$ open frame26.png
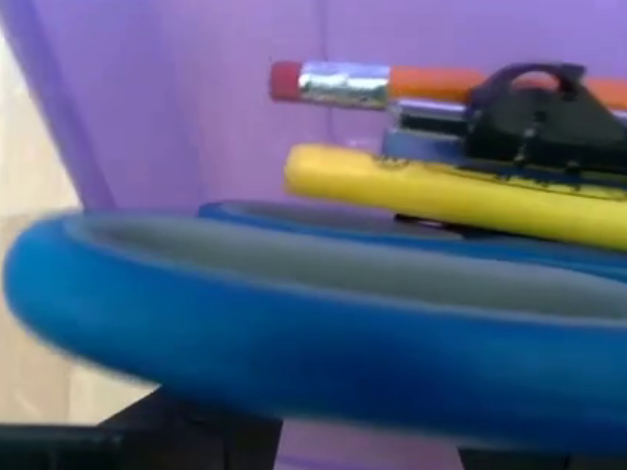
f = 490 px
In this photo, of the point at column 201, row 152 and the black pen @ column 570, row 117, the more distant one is the point at column 201, row 152.
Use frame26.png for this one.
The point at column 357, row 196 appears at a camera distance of 94 mm.
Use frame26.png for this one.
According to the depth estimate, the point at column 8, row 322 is 141 mm from the camera.
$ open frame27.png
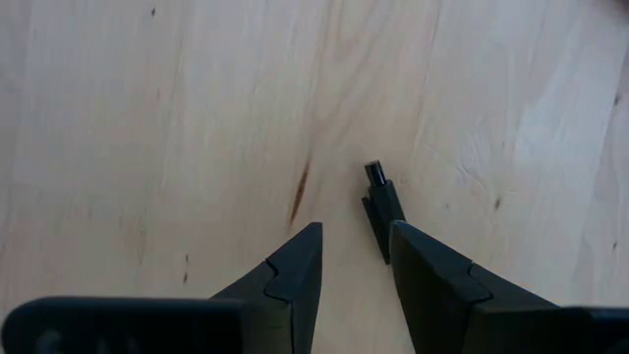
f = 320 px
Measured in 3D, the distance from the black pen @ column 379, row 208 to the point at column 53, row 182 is 126 mm.
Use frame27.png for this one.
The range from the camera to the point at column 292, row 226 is 135 mm.
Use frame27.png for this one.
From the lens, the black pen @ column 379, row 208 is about 139 mm away.
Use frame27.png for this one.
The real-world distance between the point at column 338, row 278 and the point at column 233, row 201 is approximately 57 mm.
